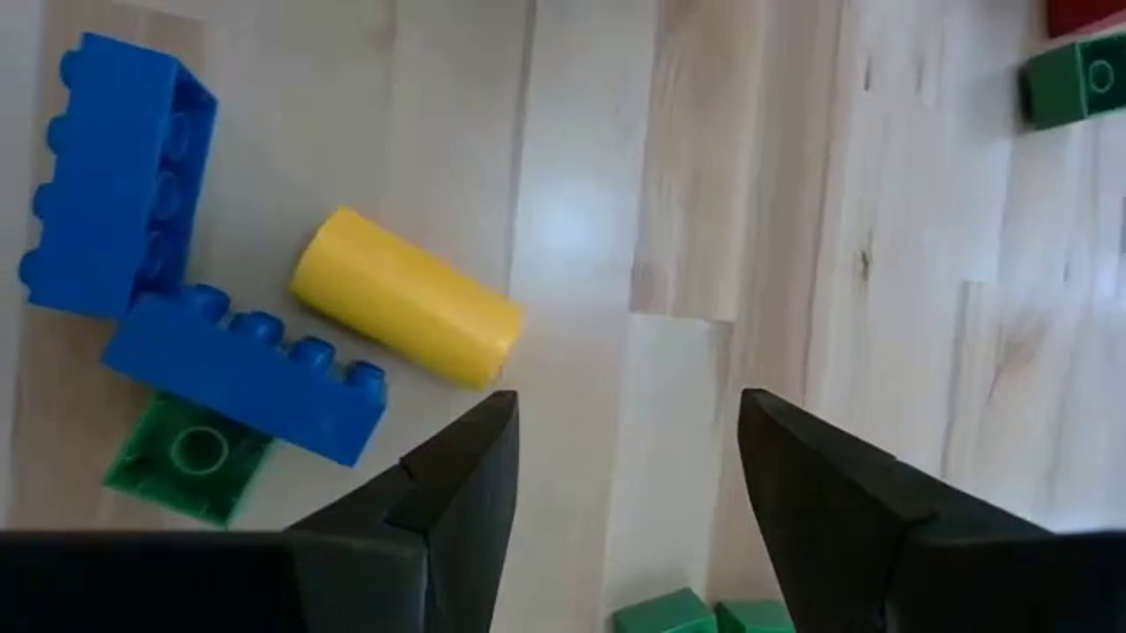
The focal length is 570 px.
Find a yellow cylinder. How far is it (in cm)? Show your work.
Position in the image: (405, 296)
Opposite edges: (308, 246), (507, 354)
Size in pixels = sqrt((507 - 308)**2 + (354 - 246)**2) = 226 px
Real size ~ 6.1 cm
Depth = focal length * real size / size in pixels = 570 * 6.1 / 226 = 15.4 cm
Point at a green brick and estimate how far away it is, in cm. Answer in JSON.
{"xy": [185, 454], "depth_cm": 14.8}
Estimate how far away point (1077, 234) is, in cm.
26.7
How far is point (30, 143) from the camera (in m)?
0.153
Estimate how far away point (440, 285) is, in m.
0.163
